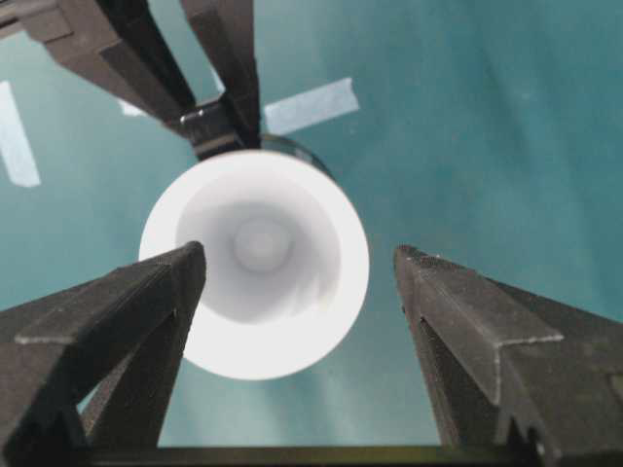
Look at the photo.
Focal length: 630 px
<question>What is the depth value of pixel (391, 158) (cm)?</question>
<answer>34.7</answer>
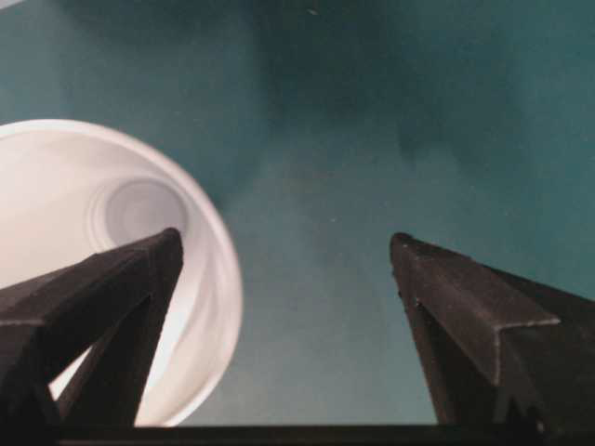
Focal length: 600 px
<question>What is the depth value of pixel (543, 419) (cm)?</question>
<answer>7.8</answer>
